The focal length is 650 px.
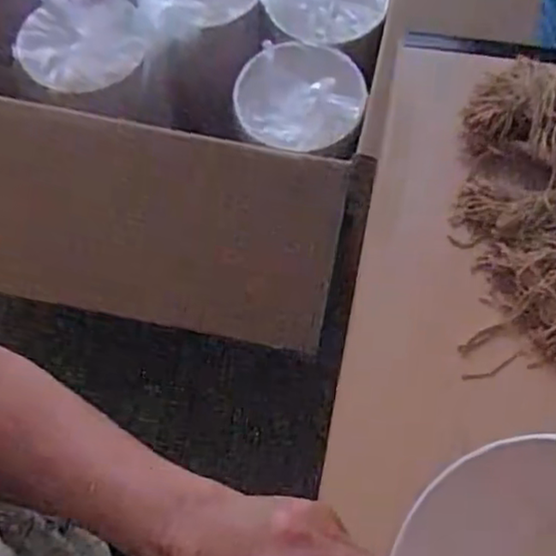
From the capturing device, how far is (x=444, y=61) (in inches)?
22.93

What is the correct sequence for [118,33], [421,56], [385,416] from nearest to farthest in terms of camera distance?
[385,416]
[421,56]
[118,33]

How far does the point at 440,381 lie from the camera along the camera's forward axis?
463 millimetres

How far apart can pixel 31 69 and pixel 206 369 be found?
44.8 cm

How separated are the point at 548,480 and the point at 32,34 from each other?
83.6 centimetres

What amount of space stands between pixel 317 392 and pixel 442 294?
1.050 feet

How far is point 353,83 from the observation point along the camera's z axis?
84.0 cm

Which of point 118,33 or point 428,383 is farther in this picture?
point 118,33

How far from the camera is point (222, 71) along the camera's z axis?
84.7cm

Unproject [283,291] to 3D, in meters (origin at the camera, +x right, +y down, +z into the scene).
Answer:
(0.011, 0.019, 0.807)

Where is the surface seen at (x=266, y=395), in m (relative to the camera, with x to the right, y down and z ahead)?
(-0.011, 0.146, 0.796)

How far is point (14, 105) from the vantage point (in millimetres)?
882

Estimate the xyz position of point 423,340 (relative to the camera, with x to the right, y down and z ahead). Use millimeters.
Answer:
(111, 48, 477)

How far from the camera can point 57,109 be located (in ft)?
2.836

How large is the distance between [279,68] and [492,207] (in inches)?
16.70

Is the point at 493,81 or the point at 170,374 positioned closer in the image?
the point at 493,81

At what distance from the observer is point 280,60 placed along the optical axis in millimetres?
847

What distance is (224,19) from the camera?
91.2cm

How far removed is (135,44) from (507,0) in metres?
0.608

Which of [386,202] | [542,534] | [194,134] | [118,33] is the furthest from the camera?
[118,33]

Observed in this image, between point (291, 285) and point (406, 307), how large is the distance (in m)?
0.324

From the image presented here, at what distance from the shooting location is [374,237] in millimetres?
525

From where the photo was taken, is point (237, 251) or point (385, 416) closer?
point (385, 416)
